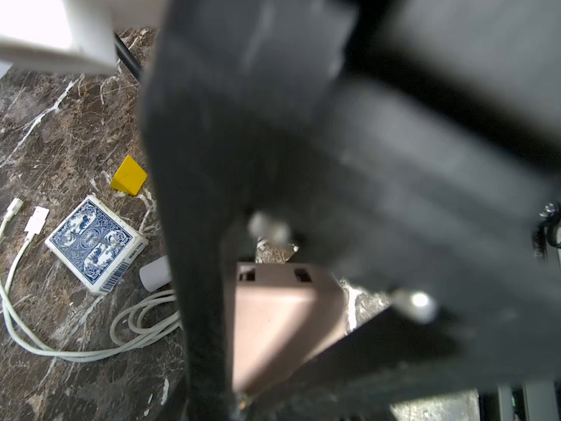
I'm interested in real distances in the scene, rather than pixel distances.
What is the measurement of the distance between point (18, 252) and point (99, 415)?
19.5 centimetres

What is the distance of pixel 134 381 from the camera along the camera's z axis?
0.730 feet

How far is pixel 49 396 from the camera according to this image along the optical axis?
0.722ft

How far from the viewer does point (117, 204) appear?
298 mm

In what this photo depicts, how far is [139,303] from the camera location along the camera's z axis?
0.241m

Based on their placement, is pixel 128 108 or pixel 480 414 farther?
pixel 128 108

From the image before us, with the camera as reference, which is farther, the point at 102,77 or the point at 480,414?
the point at 102,77

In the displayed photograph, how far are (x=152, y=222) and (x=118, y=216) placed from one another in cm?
4.5

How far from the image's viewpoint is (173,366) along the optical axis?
22.6 centimetres

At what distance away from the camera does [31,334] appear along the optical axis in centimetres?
23.5

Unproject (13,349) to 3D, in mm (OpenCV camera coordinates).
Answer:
(-263, 128, 238)

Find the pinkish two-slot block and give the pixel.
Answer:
[284, 305]

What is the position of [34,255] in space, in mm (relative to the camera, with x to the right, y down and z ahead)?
(-280, 48, 277)

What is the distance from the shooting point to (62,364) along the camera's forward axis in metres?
0.231

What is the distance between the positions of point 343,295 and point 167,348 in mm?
226

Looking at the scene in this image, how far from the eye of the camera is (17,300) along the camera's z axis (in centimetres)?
25.7

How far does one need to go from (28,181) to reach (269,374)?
0.423m

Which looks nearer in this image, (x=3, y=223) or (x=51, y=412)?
(x=51, y=412)
